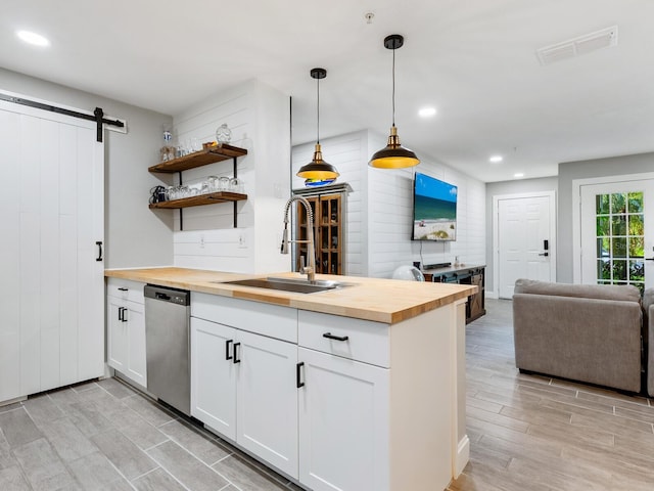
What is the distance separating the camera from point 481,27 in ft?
7.47

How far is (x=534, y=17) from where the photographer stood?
7.18ft

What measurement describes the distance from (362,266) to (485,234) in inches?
199

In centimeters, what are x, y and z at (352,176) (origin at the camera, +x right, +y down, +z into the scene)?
(31, -84, 437)

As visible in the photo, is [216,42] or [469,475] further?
[216,42]

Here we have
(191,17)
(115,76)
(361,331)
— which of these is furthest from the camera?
(115,76)

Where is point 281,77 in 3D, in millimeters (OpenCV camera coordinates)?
(-373, -1378, 2932)

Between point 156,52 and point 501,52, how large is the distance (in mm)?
2474

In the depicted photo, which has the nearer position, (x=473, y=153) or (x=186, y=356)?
(x=186, y=356)

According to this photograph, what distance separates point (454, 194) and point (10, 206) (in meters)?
5.69

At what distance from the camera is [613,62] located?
2750 millimetres

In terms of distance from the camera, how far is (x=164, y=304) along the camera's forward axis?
2.45 m

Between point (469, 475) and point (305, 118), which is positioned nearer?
point (469, 475)

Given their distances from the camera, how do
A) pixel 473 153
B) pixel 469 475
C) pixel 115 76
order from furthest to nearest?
pixel 473 153 > pixel 115 76 > pixel 469 475

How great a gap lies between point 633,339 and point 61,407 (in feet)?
14.1

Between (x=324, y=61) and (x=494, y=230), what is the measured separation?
21.8ft

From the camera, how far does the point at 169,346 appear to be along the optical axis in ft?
7.89

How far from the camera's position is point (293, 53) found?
2.58m

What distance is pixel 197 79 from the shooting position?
296 cm

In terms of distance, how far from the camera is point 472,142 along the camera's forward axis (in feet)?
16.1

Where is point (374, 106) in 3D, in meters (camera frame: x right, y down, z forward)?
(0.48, -1.40, 3.61)

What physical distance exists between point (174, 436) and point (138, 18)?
2556mm

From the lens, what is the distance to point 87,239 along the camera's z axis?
3039mm
